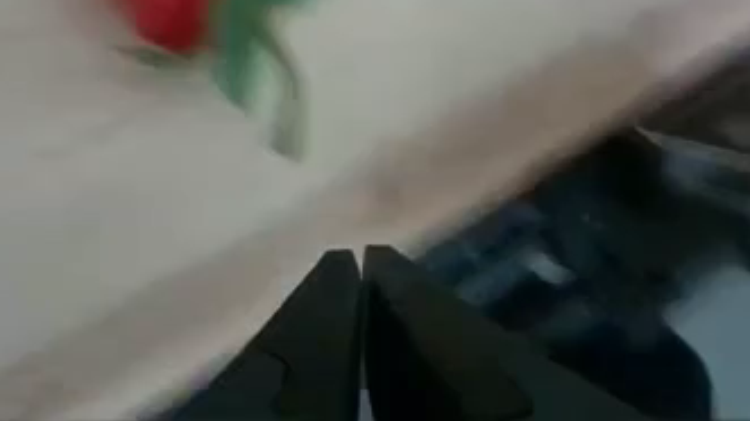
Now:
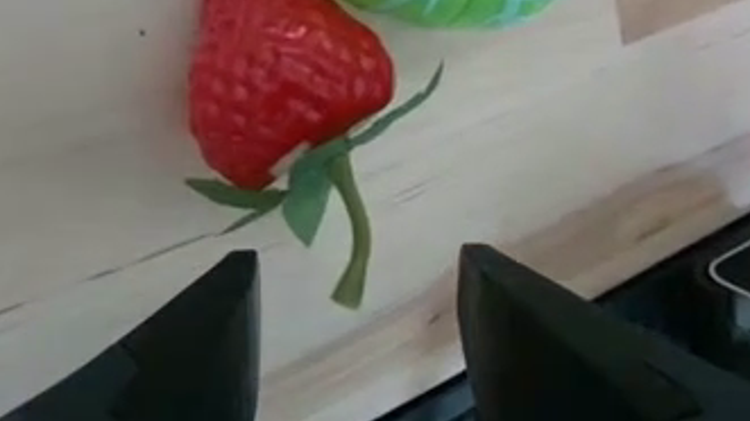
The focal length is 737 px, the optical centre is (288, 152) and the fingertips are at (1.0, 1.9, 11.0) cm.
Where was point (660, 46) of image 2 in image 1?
out of view
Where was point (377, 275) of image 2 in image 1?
[321, 142]
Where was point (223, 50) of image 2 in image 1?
out of view
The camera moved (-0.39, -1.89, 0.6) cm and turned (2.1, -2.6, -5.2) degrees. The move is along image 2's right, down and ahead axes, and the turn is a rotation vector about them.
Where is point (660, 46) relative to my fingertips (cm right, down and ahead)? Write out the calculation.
Same point in image 1: out of view, so can't triangulate
Estimated depth ≈ 16.3 cm
Right of the camera = (x − centre x) × depth / focal length = (660 − 288) × 16.3 / 737 = 8.2 cm
Down from the camera = (y − centre y) × depth / focal length = (46 − 152) × 16.3 / 737 = -2.3 cm
Offset = (right, down, depth) − fingertips = (8.2, -2.3, 16.3) − (1.0, 1.9, 11.0) = (7.2, -4.2, 5.3) cm
If I closed now, would that point be between the fingertips? no
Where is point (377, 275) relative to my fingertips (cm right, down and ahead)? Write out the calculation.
Same point in image 1: (321, 142)
Lens distortion: small
With the camera's turn undone = (321, 142) rotated by (-2.1, 2.6, 5.2) degrees = (354, 174)
Parallax in y = 174 − 275 = -101 px
Pixels from centre = 174 − 152 = 22 px
Depth = (focal length × move down − pixels from centre × move ahead) / parallax = (737 × (-1.89) − 22 × 0.6) / (-101) = (-1392.93 − 13.2) / (-101) = -1406.13 / (-101) = 13.9 cm
Right of the camera = (x − centre x) × depth / focal length = (377 − 288) × 13.9 / 737 = 1.7 cm
Down from the camera = (y − centre y) × depth / focal length = (275 − 152) × 13.9 / 737 = 2.3 cm
Offset = (right, down, depth) − fingertips = (1.7, 2.3, 13.9) − (1.0, 1.9, 11.0) = (0.7, 0.4, 2.9) cm
If I closed now, would that point be between the fingertips? no
